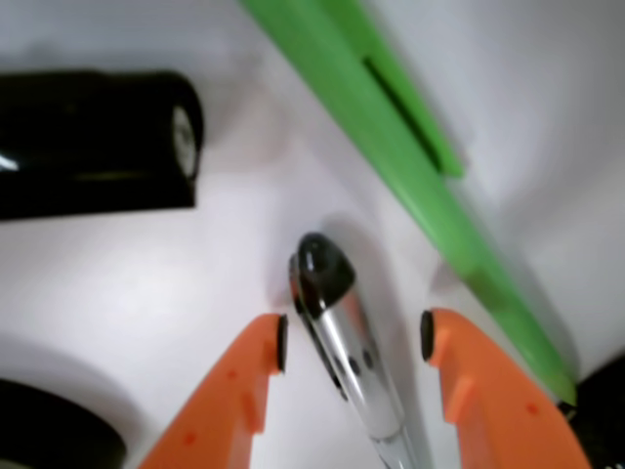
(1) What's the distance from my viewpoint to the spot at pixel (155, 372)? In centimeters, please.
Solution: 8.0 cm
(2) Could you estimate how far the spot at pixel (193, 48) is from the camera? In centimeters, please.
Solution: 4.8 cm
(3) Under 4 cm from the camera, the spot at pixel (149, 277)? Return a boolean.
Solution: false
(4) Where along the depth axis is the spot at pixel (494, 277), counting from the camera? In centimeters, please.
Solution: 7.1 cm
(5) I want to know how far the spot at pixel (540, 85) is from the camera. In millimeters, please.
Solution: 55 mm
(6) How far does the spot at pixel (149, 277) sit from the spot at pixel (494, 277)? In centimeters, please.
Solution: 7.1 cm
